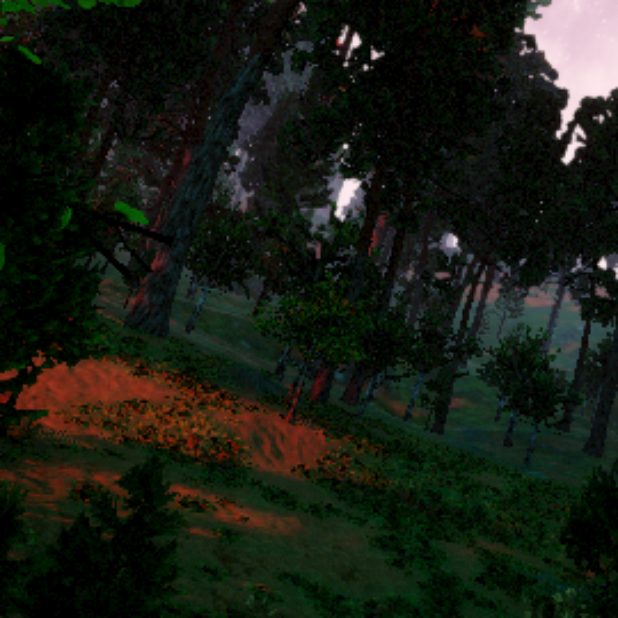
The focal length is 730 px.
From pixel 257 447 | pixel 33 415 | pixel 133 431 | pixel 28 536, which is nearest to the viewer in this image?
pixel 33 415

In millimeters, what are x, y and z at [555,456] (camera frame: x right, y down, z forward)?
(15602, 9158, 45629)

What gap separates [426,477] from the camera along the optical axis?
92.4 feet

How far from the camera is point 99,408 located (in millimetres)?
25240

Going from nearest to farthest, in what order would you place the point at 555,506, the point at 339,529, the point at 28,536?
the point at 28,536
the point at 339,529
the point at 555,506

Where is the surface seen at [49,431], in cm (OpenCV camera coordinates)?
(-699, 323, 2233)

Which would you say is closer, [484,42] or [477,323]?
[484,42]

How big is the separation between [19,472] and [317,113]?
19331 mm

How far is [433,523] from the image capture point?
80.4 feet

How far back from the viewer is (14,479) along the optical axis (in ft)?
59.6

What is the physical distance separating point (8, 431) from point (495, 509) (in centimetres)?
1629

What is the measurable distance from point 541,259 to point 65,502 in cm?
3905

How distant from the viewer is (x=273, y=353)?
178 feet

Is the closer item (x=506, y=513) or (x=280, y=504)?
(x=280, y=504)

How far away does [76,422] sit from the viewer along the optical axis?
944 inches

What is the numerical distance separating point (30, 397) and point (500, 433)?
33751mm

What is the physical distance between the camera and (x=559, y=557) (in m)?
24.6

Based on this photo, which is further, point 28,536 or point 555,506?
point 555,506

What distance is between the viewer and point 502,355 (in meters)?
48.2

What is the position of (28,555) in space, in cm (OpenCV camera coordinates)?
(-495, 437, 1505)

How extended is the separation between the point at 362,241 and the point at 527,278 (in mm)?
16265

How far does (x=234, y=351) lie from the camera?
155 feet

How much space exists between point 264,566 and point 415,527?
7.42 m
